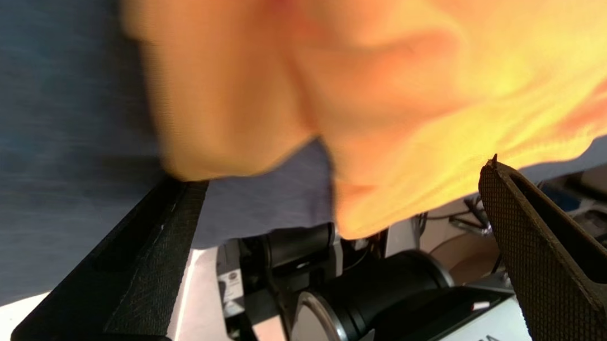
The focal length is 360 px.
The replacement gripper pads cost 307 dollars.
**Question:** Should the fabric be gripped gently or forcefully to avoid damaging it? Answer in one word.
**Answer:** Gently

**Question:** The surface at (153,72) is how far from the camera (m)? Number only.
**Answer:** 0.086

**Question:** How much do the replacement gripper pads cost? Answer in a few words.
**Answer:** 307 dollars

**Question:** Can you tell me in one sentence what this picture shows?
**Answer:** A gripper's two black fingers are close to a bright orange piece of cloth on a dark surface, with black and silver equipment in the background.

**Question:** does the camera sit more than 0.16 m from the spot located at (384,85)
**Answer:** No

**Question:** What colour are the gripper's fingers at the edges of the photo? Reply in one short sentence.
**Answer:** The gripper's fingers are black.

